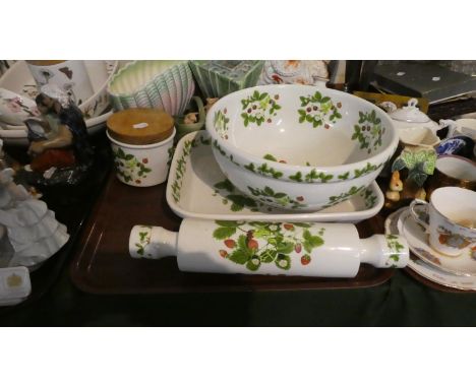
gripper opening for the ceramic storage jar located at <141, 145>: 96 millimetres
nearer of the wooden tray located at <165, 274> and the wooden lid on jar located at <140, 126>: the wooden tray
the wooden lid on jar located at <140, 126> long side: 102 millimetres
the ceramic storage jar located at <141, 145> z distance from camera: 678 millimetres
